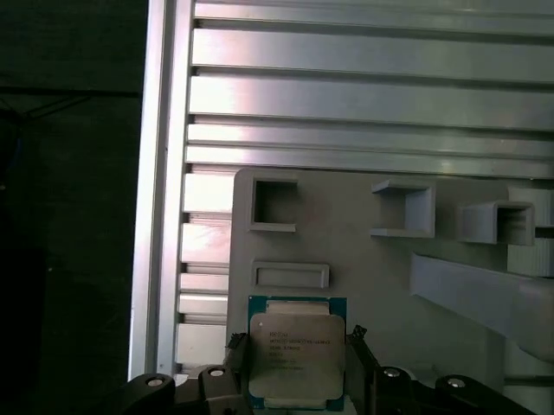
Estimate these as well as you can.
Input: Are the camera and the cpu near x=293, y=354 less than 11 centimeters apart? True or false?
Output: False.
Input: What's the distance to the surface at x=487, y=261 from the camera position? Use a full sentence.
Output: The depth at the surface at x=487, y=261 is 26.9 centimeters.
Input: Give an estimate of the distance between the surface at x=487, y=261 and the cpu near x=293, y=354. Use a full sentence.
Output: Between the surface at x=487, y=261 and the cpu near x=293, y=354, the distance is 19.9 centimeters.
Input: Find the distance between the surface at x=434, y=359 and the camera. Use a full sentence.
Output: The depth at the surface at x=434, y=359 is 26.5 centimeters.
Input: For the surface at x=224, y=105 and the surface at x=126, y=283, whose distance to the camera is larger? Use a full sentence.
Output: Between the surface at x=126, y=283 and the surface at x=224, y=105, the one that lies farther from the camera is the surface at x=126, y=283.
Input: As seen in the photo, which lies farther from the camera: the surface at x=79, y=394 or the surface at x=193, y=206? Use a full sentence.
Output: Of the surface at x=79, y=394 and the surface at x=193, y=206, the one with the larger depth is the surface at x=79, y=394.
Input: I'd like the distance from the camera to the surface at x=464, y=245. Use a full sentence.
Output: The distance from the camera to the surface at x=464, y=245 is 26.8 centimeters.
